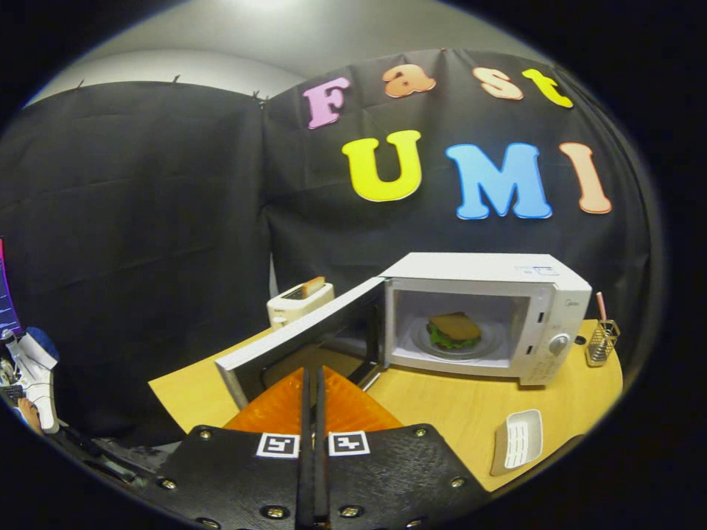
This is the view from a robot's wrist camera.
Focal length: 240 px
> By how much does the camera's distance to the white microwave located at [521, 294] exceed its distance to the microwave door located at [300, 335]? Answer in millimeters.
About 80 mm
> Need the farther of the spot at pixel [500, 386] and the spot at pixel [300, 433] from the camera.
The spot at pixel [500, 386]
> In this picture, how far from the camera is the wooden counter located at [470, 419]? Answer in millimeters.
About 300 mm
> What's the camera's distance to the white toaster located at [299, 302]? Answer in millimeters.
About 607 mm
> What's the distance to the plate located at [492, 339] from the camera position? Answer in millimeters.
About 487 mm
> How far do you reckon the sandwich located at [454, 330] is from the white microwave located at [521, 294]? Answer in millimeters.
About 193 mm
